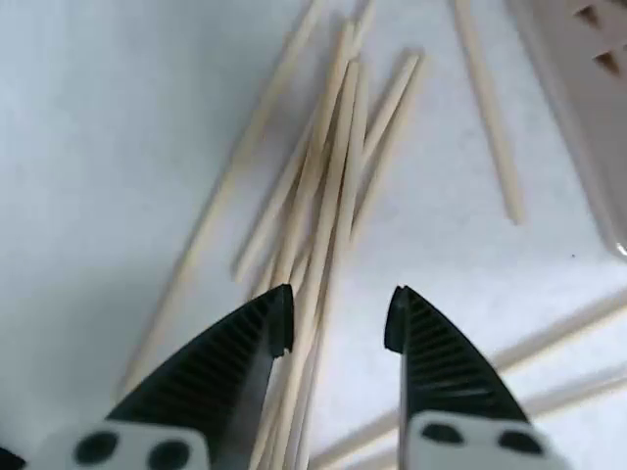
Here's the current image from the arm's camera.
[INFO] range to pixel (144, 25): 16.7 centimeters
[INFO] camera-to-pixel (283, 184) distance: 17.5 centimeters
[INFO] pixel (27, 163) distance to camera: 17.4 centimeters
[INFO] pixel (474, 35) distance from viewpoint: 16.8 centimeters
[INFO] farther object (pixel (91, 362) | pixel (63, 450)): pixel (91, 362)
[INFO] lens-to-pixel (72, 285) distance: 18.2 centimeters
[INFO] pixel (72, 285) → pixel (144, 25) length: 10.7 centimeters
